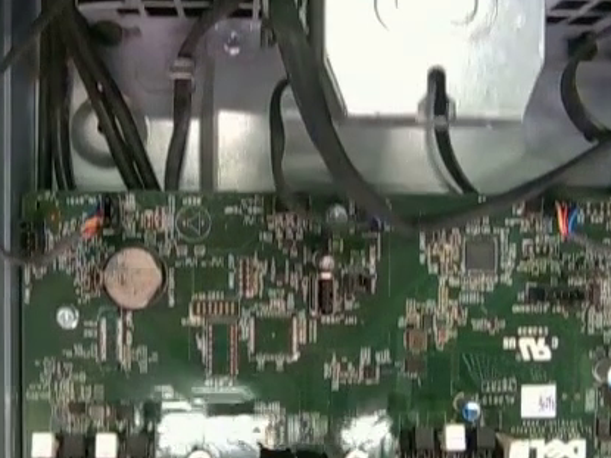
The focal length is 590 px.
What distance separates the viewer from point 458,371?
21.5 cm

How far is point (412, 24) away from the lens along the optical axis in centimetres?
13.0

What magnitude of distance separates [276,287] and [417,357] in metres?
0.057

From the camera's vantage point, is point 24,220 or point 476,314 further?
point 476,314

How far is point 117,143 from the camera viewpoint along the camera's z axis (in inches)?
8.35

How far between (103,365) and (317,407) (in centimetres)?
7.8

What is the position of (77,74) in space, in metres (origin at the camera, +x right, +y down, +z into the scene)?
(-0.087, -0.059, 0.218)

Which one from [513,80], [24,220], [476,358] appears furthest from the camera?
[476,358]

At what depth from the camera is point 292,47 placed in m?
0.137

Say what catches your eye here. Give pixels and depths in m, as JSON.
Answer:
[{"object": "motherboard", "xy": [277, 318], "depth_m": 0.208}]

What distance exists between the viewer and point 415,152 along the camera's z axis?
0.751 ft

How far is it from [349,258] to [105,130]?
101 millimetres

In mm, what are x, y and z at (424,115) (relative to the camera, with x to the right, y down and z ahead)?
(26, -25, 131)

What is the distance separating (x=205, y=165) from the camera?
222mm

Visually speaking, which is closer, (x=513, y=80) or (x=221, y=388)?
(x=513, y=80)

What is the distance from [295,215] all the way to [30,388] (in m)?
0.113

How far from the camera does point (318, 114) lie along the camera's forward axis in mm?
138

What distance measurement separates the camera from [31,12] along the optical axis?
8.06 inches
